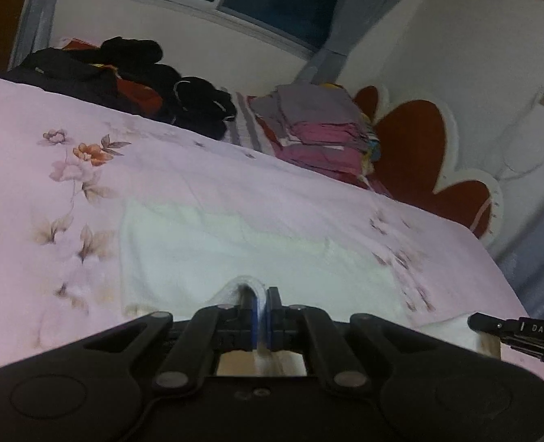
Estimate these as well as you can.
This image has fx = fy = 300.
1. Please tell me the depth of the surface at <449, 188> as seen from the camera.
1214mm.
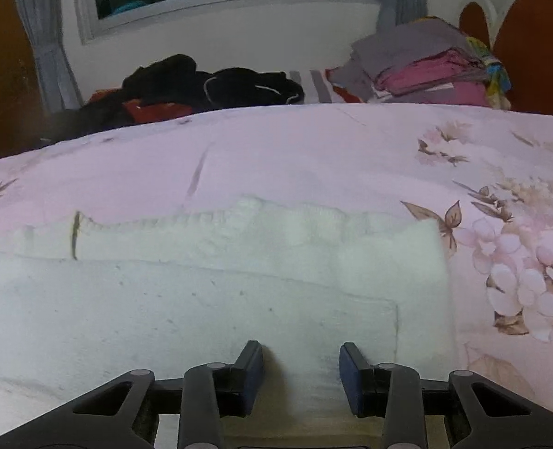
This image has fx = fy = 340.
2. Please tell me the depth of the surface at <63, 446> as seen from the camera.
46mm.
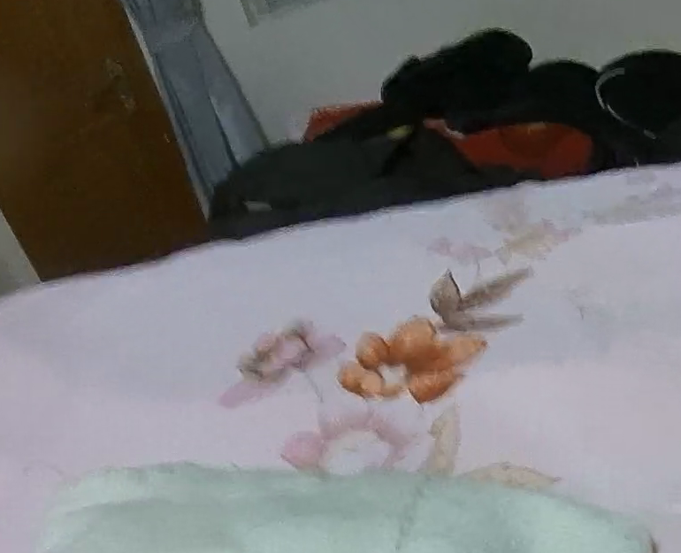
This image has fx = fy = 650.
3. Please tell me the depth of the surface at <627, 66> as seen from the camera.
955mm.
